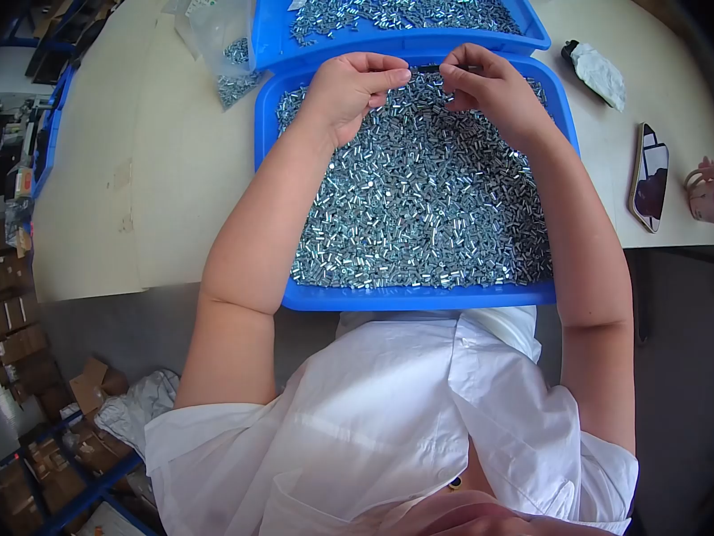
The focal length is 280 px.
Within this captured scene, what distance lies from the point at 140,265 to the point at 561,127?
2.242 feet

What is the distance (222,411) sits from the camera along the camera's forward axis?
15.2 cm

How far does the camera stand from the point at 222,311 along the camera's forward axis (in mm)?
241

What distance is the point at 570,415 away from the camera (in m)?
0.14

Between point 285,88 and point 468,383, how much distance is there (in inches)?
15.35

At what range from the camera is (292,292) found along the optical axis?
0.33m

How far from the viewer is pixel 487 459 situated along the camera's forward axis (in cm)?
13.6

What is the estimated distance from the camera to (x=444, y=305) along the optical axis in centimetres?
29.9

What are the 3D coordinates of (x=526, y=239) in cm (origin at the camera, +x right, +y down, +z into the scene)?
(19.0, -3.3, 26.6)

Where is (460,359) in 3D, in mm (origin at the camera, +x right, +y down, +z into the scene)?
(96, 84, 234)

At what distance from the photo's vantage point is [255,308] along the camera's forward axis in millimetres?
261

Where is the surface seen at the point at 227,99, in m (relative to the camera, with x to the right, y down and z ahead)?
(-0.185, -0.247, 0.314)

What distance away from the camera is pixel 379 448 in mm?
164

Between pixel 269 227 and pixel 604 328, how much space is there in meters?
0.33

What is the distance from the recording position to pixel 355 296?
1.047 ft

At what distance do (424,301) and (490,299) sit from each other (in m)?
0.08

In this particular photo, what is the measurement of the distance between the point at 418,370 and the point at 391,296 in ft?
0.36

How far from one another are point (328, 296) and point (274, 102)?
0.840ft
